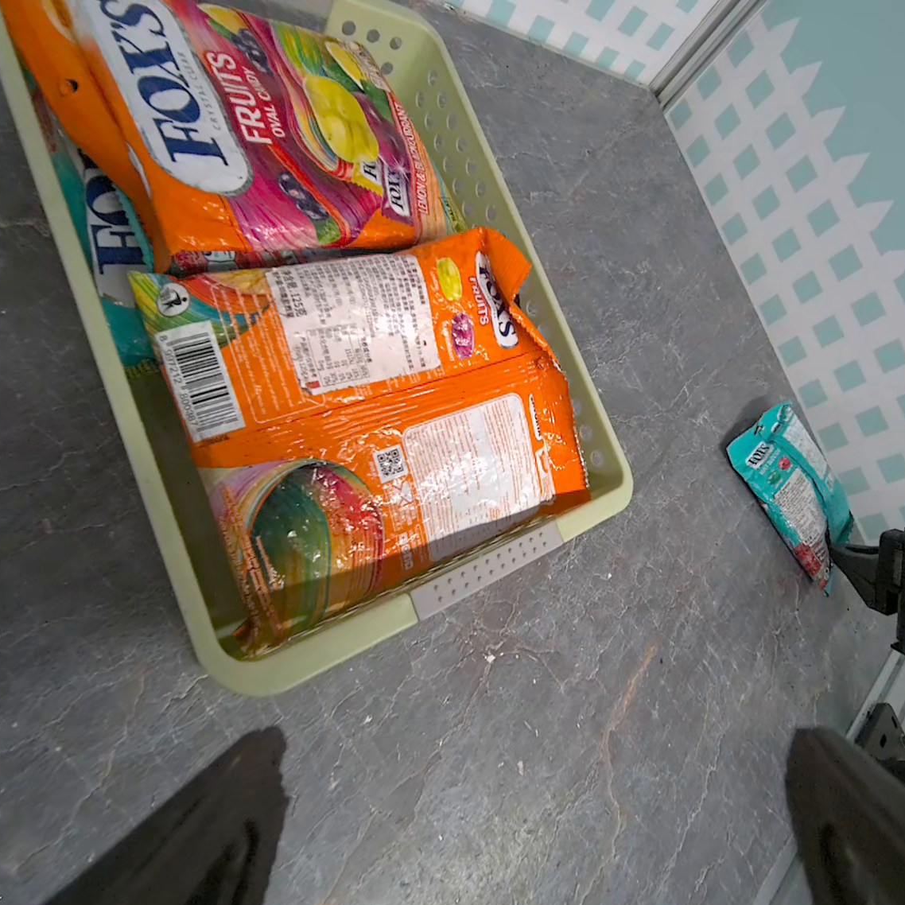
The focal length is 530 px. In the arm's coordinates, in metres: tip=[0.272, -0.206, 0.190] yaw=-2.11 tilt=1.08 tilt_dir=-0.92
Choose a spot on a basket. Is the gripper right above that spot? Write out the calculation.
Basket: pixel (403, 41)
Where the gripper would land: (286, 765)
Error right in the picture ≈ -0.025 m, ignoring height (the point only appears right of the landing spot because of the viewpoint)
Error up in the picture ≈ 0.356 m
Picture right, in the arm's axes = (cos(yaw), sin(yaw)) = (cos(-2.11), sin(-2.11)) = (-0.513, -0.858)
Picture up, in the arm's axes = (-sin(yaw), cos(yaw)) = (0.858, -0.513)
Move = error right * picture right + error up * picture up = -0.025 * (-0.513, -0.858) + 0.356 * (0.858, -0.513) = (0.318, -0.161) m
Target = tip + move = (0.272, -0.206) + (0.318, -0.161) = (0.590, -0.367) m
Length of the move = sqrt(0.318^2 + (-0.161)^2) = 0.356 m
Lined up (within 0.02 m)? 0.356 >= 0.02, so no
